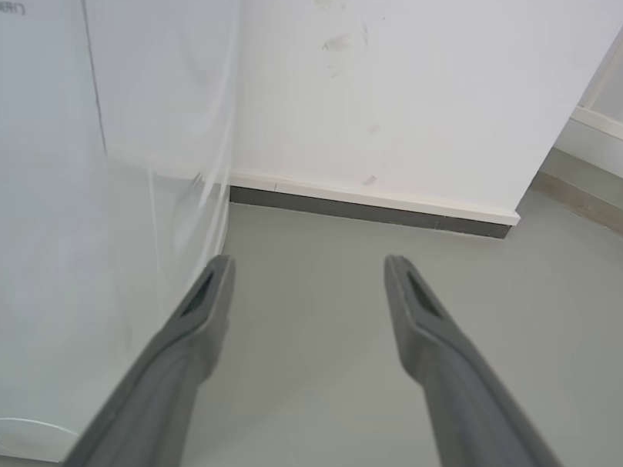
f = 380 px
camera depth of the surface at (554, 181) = 120.0 centimetres
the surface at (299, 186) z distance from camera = 87.7 centimetres
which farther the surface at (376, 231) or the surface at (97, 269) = the surface at (376, 231)
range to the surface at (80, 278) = 21.8 centimetres
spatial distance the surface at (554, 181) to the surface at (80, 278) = 134.4 centimetres
